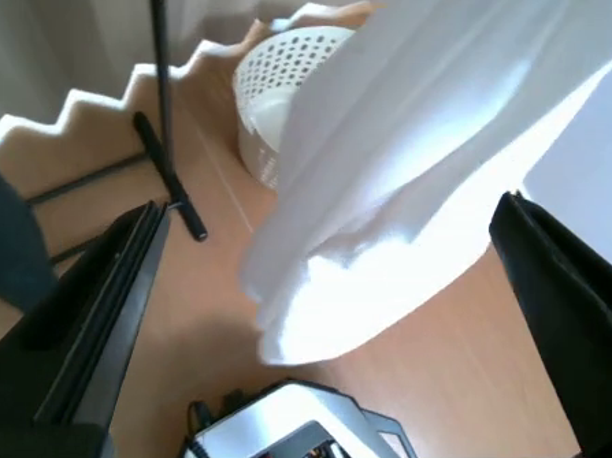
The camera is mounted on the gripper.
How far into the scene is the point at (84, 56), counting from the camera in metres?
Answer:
1.05 m
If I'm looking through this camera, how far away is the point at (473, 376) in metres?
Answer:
1.37 m
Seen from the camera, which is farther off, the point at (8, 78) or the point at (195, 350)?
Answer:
The point at (195, 350)
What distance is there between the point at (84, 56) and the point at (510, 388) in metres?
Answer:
1.52 m
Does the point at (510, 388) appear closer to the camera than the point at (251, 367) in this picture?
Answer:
Nope
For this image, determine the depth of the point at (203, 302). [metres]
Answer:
1.22 m
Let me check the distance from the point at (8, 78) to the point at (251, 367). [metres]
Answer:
0.89 m
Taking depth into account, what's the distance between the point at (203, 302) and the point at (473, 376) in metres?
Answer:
0.85 m
